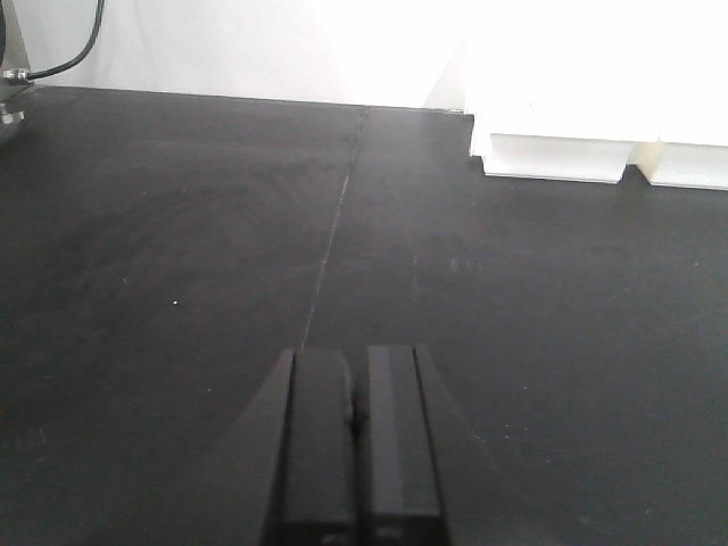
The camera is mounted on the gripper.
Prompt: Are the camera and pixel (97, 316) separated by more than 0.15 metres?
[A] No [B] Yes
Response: B

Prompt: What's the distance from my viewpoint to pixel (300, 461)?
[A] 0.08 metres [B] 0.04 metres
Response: A

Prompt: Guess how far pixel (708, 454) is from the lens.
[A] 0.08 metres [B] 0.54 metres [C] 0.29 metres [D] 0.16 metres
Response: C

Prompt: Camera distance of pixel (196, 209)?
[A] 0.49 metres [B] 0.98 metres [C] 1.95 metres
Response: A

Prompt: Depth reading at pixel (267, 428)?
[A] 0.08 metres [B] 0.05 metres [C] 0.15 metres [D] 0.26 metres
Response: A

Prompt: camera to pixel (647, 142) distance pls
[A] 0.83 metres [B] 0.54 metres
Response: B

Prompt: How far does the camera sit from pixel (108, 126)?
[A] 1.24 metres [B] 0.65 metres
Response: B

